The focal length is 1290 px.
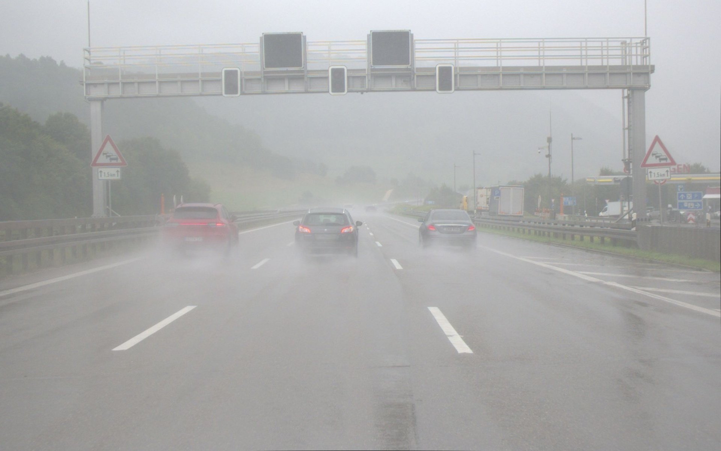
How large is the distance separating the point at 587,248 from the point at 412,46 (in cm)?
934

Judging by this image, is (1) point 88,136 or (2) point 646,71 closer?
(1) point 88,136

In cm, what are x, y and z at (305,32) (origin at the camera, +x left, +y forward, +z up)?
(181, 4459, 647)

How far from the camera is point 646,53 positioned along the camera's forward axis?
44962mm

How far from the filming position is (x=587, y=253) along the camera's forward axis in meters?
41.6

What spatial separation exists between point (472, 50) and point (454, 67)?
0.82 m

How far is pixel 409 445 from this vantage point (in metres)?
44.8

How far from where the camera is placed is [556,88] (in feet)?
148

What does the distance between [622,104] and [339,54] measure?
1000cm

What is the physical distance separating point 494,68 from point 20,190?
16583mm

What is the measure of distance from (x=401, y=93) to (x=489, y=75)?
3.16 meters

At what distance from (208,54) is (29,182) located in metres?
8.07

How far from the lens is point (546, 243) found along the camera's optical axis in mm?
42040

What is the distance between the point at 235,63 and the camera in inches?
1764

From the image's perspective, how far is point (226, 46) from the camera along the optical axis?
146 feet

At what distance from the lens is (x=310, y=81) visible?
44.8 meters

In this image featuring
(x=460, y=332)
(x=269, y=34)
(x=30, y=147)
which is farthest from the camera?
(x=269, y=34)

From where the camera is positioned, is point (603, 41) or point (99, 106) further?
point (603, 41)

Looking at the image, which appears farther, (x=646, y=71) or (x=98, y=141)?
(x=646, y=71)

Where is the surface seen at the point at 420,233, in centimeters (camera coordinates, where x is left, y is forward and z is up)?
(-219, 4499, -44)

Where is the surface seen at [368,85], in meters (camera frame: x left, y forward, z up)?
(-0.38, 45.04, 4.70)

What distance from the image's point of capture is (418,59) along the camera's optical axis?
44.7 m

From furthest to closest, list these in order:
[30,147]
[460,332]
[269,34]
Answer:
[269,34]
[30,147]
[460,332]
